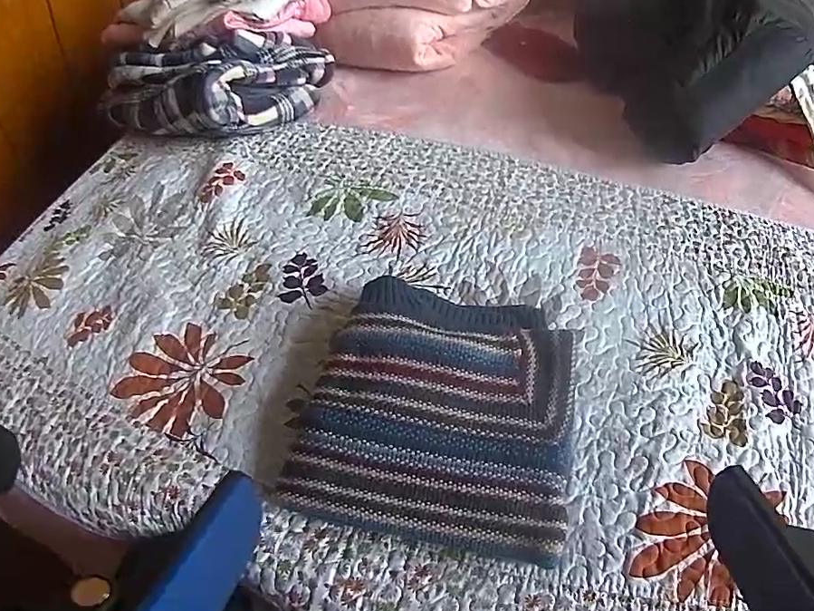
Input: Ranking the floral quilt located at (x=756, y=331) and the striped knit sweater by distance from the camera, which comes out farther?
Output: the floral quilt
Input: How far is the floral quilt to the striped knit sweater located at (x=439, y=417), in millimeters? Roughly is fine.
Output: approximately 420 mm
Input: The striped knit sweater width, in millimeters? Roughly is fine.
Output: approximately 242 mm
